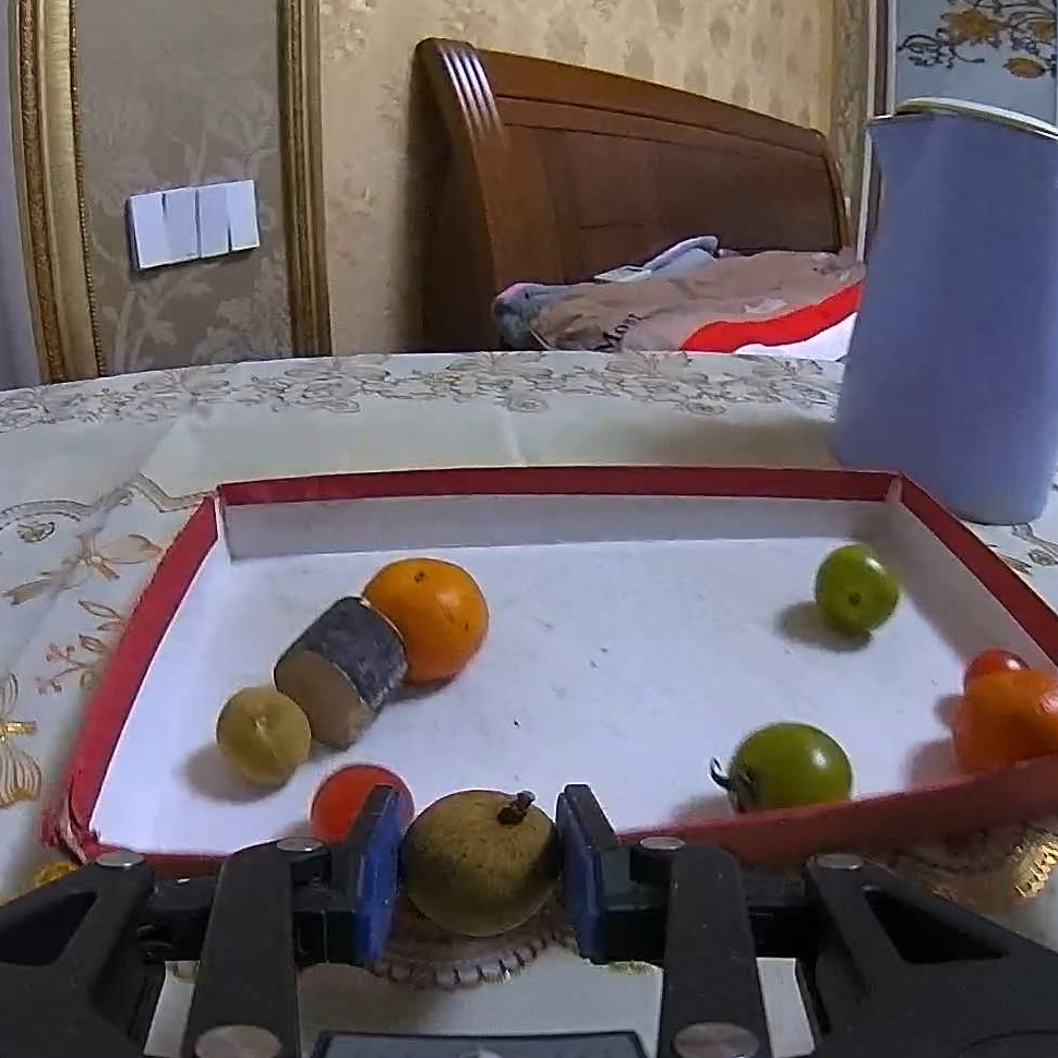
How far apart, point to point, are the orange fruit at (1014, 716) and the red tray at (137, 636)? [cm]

27 cm

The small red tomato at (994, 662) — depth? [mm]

238 mm

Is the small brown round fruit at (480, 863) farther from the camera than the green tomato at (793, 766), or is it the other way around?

the green tomato

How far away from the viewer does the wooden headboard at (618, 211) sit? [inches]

54 in

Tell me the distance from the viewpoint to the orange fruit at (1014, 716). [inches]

8 in

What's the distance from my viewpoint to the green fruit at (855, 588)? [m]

0.28 m

